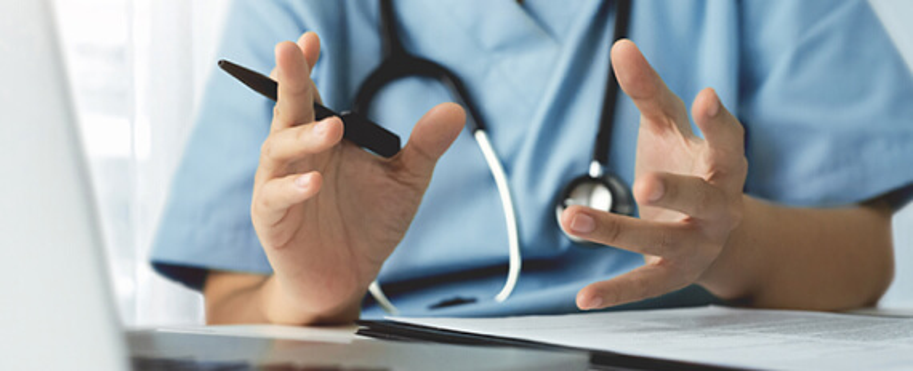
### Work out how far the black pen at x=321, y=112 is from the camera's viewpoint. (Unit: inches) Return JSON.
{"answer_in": 22.8}

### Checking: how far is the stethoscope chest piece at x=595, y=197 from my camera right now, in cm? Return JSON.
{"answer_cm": 68.6}

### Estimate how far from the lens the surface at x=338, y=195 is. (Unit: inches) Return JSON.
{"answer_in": 24.3}

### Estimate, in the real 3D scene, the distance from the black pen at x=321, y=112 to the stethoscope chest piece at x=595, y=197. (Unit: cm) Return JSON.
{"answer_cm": 20.7}

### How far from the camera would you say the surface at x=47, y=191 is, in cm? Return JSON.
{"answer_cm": 28.2}

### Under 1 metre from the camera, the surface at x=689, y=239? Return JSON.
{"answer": true}

